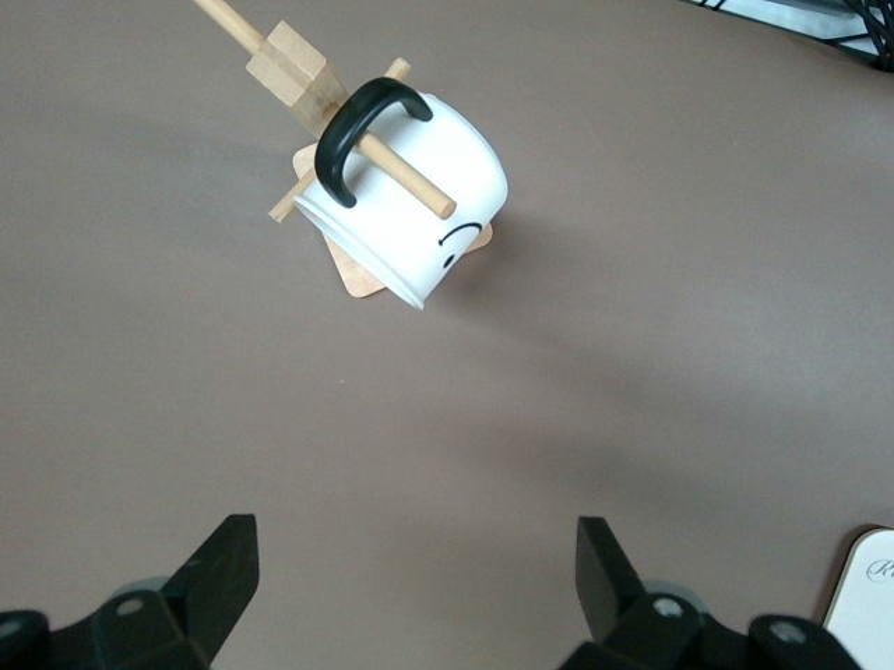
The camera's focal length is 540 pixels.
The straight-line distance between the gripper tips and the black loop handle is one hundred eighty-nine millimetres.
